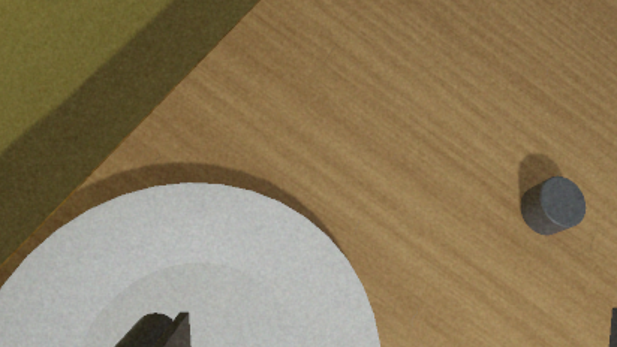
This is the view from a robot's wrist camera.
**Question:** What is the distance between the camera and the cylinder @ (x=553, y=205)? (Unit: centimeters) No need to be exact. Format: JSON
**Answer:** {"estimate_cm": 40}

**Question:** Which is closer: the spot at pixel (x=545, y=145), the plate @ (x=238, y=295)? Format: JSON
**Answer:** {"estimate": "plate @ (x=238, y=295)"}

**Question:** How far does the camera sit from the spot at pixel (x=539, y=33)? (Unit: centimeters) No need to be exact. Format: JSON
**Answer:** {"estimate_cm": 49}

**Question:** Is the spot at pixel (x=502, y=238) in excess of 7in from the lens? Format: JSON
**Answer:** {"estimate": true}

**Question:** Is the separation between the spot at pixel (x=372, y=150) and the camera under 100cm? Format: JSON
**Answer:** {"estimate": true}

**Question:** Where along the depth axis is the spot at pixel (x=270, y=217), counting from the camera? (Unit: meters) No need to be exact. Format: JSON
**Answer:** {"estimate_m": 0.36}

